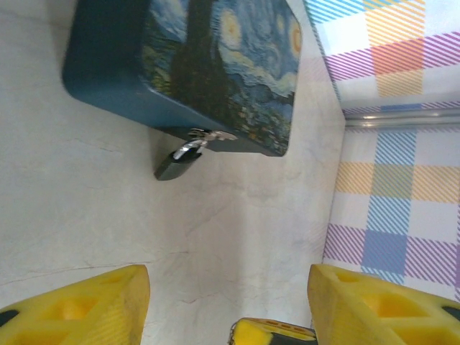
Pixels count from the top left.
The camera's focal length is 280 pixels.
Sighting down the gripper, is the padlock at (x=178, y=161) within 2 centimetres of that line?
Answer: No.
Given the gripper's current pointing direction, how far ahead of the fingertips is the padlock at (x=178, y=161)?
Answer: 12.6 centimetres ahead.
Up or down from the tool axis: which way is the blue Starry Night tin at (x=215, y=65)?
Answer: It's up.
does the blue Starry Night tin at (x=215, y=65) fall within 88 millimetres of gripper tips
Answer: No.
